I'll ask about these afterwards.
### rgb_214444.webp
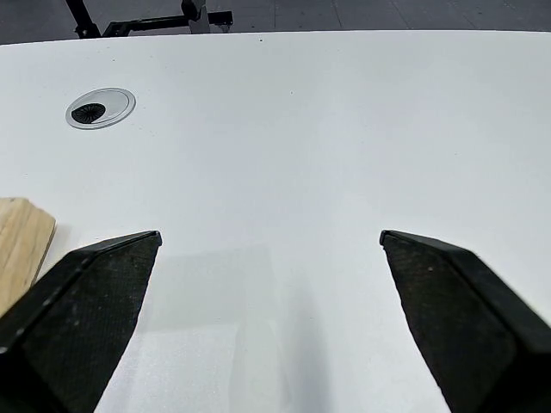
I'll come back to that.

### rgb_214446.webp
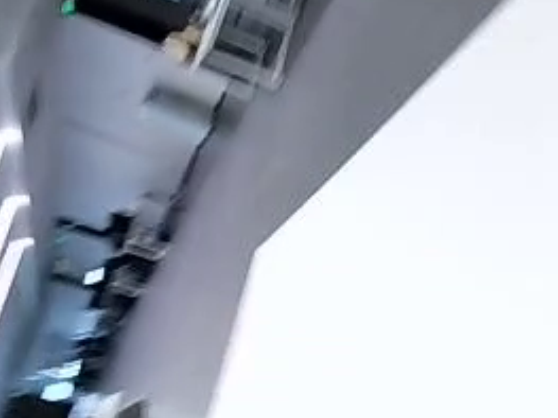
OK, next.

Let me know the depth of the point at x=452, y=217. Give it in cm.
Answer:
44.5 cm
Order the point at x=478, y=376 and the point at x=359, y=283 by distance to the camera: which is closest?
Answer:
the point at x=478, y=376
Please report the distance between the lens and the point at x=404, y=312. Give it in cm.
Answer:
46.1 cm
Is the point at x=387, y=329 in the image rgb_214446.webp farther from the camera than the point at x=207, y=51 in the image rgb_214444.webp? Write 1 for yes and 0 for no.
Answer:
1
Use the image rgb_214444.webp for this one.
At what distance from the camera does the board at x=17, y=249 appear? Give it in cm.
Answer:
13.4 cm
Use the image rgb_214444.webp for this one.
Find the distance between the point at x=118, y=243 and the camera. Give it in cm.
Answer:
7.8 cm
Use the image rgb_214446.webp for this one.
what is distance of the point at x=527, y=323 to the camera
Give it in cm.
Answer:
32.7 cm
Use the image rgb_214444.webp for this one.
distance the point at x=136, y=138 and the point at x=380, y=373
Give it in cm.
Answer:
22.0 cm
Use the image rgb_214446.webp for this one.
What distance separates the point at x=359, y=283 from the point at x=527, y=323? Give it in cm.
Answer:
24.3 cm
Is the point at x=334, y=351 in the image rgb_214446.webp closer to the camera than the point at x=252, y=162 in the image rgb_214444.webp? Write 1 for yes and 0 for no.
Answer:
0
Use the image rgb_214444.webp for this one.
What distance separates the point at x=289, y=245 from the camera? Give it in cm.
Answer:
15.3 cm
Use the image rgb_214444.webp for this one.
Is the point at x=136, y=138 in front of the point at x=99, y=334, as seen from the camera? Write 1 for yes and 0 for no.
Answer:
0
